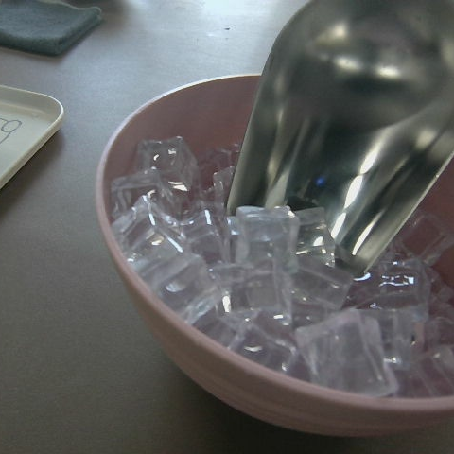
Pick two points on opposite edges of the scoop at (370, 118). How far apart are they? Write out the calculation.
Physical size ≈ 9.5 cm
Edges: (265, 66), (450, 158)
Size in pixels = √((450 − 265)² + (158 − 66)²) = 207 px
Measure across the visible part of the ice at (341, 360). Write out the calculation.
Physical size ≈ 2.7 cm
Edges: (311, 369), (382, 348)
Size in pixels = √((382 − 311)² + (369 − 348)²) = 74 px
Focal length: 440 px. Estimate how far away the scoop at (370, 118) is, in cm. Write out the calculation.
Distance from the camera = focal length × physical size / size in pixels = 440 × 9.5 / 207 = 20.2 cm
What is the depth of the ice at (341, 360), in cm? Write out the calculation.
Distance from the camera = focal length × physical size / size in pixels = 440 × 2.7 / 74 = 16.1 cm
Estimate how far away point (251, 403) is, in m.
0.145
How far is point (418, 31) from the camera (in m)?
0.186
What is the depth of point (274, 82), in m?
0.209
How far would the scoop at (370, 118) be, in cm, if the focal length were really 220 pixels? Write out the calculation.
Distance from the camera = focal length × physical size / size in pixels = 220 × 9.5 / 207 = 10.1 cm
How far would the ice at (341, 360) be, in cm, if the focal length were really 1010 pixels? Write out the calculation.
Distance from the camera = focal length × physical size / size in pixels = 1010 × 2.7 / 74 = 36.9 cm
